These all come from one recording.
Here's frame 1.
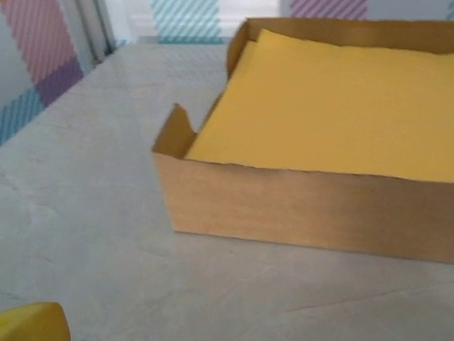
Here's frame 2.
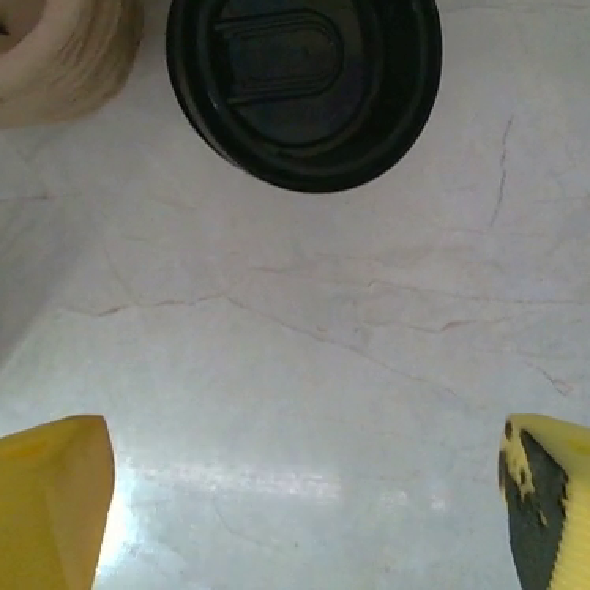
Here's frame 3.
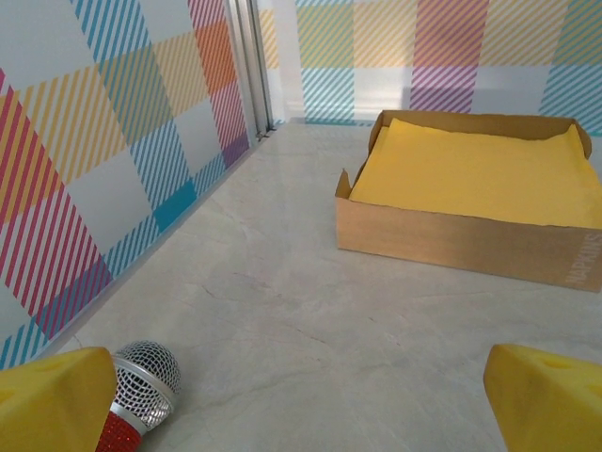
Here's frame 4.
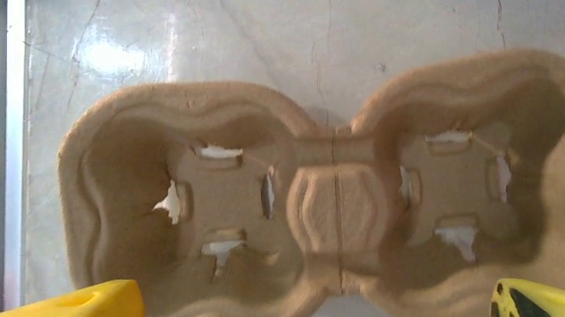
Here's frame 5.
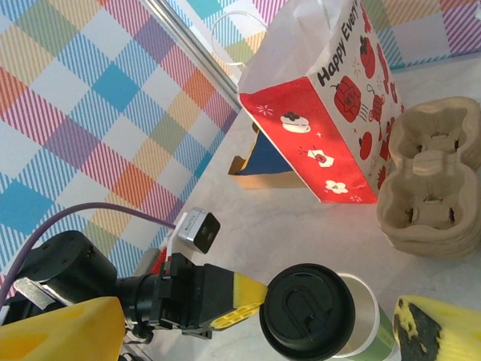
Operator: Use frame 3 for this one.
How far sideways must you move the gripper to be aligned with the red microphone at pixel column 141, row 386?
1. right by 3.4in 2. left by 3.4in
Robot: 2.
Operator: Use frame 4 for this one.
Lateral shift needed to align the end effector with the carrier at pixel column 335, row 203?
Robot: right by 0.3in
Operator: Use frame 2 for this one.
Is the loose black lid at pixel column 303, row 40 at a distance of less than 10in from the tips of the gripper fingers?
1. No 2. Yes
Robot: 2.
